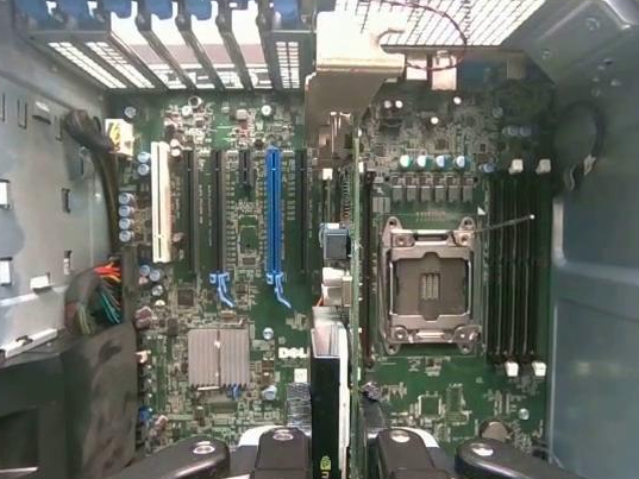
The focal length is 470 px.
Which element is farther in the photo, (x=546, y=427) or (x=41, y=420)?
(x=546, y=427)

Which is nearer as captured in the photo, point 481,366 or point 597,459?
point 597,459

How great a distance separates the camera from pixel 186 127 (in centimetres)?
34.5

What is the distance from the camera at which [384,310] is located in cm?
34.6

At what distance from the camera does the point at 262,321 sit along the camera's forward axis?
1.144ft

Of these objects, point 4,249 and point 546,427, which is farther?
point 546,427

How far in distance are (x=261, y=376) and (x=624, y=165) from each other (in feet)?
0.907

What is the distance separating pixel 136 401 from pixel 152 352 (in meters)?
0.038

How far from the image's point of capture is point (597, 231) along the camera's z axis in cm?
30.2

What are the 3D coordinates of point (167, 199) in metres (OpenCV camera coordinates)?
(-0.110, -0.029, 0.339)

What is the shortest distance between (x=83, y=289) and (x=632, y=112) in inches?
13.26

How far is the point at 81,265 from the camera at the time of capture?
302 mm

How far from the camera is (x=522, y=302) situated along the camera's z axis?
0.351 metres

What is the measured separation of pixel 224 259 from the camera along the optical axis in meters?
0.346

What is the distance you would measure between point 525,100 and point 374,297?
18.4 centimetres

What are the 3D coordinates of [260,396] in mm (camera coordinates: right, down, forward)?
(-45, 119, 350)

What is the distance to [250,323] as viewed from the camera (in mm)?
348

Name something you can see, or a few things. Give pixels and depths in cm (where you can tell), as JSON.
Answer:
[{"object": "gpu", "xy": [337, 355]}, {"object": "motherboard", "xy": [442, 404], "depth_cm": 35.4}]
